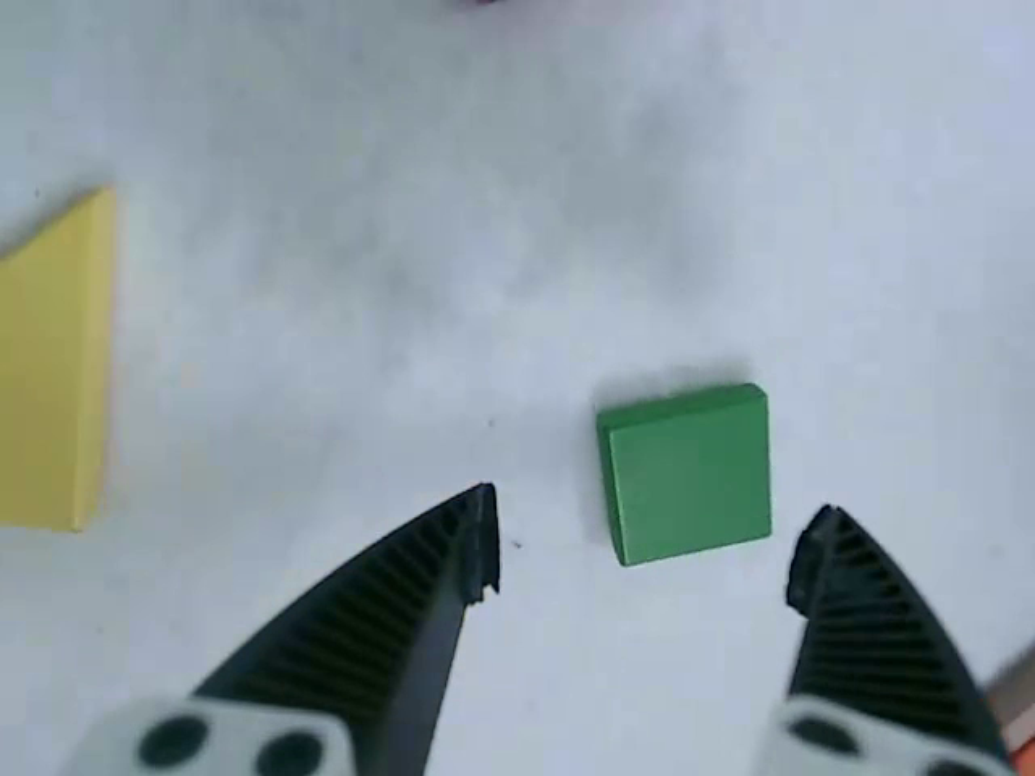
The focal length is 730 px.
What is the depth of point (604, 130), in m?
0.145
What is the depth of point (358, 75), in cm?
13.4
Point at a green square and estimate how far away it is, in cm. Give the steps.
Pixel: (688, 472)
Endpoints: (604, 489), (769, 455)
Size in the image = √((769 - 604)² + (489 - 455)²) = 168 px
True size ≈ 4.0 cm
Depth = focal length · true size / size in the image = 730 · 4.0 / 168 = 17.4 cm
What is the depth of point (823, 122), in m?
0.153
